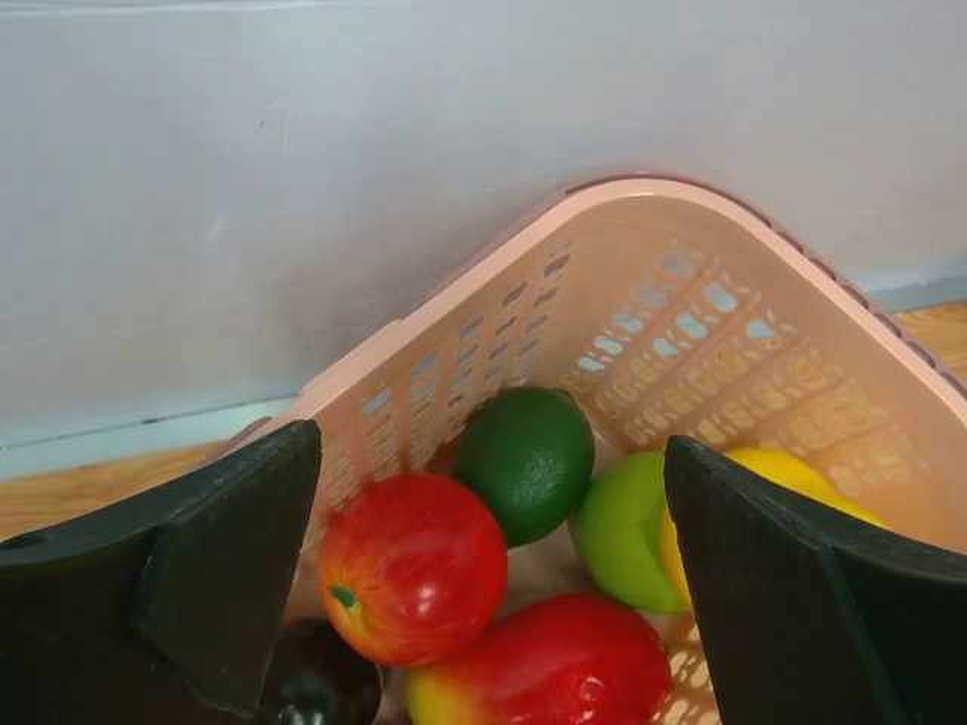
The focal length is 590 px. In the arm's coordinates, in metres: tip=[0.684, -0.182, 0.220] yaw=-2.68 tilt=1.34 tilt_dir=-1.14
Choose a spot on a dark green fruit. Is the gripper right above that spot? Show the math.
Dark green fruit: pixel (525, 449)
Going straight down, the gripper lands at: (454, 526)
Gap right in the image: about 0.033 m
Gap up in the image: about 0.042 m
Image right, in the arm's axes = (cos(yaw), sin(yaw)) = (cos(-2.68), sin(-2.68)) = (-0.895, -0.445)
Image up, in the arm's axes = (-sin(yaw), cos(yaw)) = (0.445, -0.895)
Move = gap right * image right + gap up * image up = 0.033 * (-0.895, -0.445) + 0.042 * (0.445, -0.895) = (-0.011, -0.052) m
New position = tip + move = (0.684, -0.182) + (-0.011, -0.052) = (0.673, -0.234) m
Length of the move = sqrt((-0.011)^2 + (-0.052)^2) = 0.053 m
Lined up (within 0.02 m)? 0.053 >= 0.02, so no
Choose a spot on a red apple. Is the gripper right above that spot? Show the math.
Red apple: pixel (414, 550)
Going straight down, the gripper lands at: (454, 526)
Gap right in the image: about -0.015 m
Gap up in the image: about -0.010 m
Image right, in the arm's axes = (cos(yaw), sin(yaw)) = (cos(-2.68), sin(-2.68)) = (-0.895, -0.445)
Image up, in the arm's axes = (-sin(yaw), cos(yaw)) = (0.445, -0.895)
Move = gap right * image right + gap up * image up = -0.015 * (-0.895, -0.445) + (-0.010) * (0.445, -0.895) = (0.009, 0.016) m
New position = tip + move = (0.684, -0.182) + (0.009, 0.016) = (0.693, -0.166) m
Length of the move = sqrt(0.009^2 + 0.016^2) = 0.018 m
Lined up (within 0.02 m)? 0.018 < 0.02, so yes
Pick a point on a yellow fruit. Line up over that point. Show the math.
Yellow fruit: pixel (783, 468)
Going straight down, the gripper lands at: (454, 526)
Gap right in the image: about 0.135 m
Gap up in the image: about 0.026 m
Image right, in the arm's axes = (cos(yaw), sin(yaw)) = (cos(-2.68), sin(-2.68)) = (-0.895, -0.445)
Image up, in the arm's axes = (-sin(yaw), cos(yaw)) = (0.445, -0.895)
Move = gap right * image right + gap up * image up = 0.135 * (-0.895, -0.445) + 0.026 * (0.445, -0.895) = (-0.109, -0.083) m
New position = tip + move = (0.684, -0.182) + (-0.109, -0.083) = (0.575, -0.265) m
Length of the move = sqrt((-0.109)^2 + (-0.083)^2) = 0.137 m
Already lined up (within 0.02 m)? 0.137 >= 0.02, so no
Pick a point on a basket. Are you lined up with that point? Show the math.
Basket: pixel (645, 293)
Going straight down, the gripper lands at: (454, 526)
Gap right in the image: about 0.075 m
Gap up in the image: about 0.098 m
Image right, in the arm's axes = (cos(yaw), sin(yaw)) = (cos(-2.68), sin(-2.68)) = (-0.895, -0.445)
Image up, in the arm's axes = (-sin(yaw), cos(yaw)) = (0.445, -0.895)
Move = gap right * image right + gap up * image up = 0.075 * (-0.895, -0.445) + 0.098 * (0.445, -0.895) = (-0.024, -0.121) m
New position = tip + move = (0.684, -0.182) + (-0.024, -0.121) = (0.660, -0.303) m
Length of the move = sqrt((-0.024)^2 + (-0.121)^2) = 0.123 m
Lined up (within 0.02 m)? 0.123 >= 0.02, so no
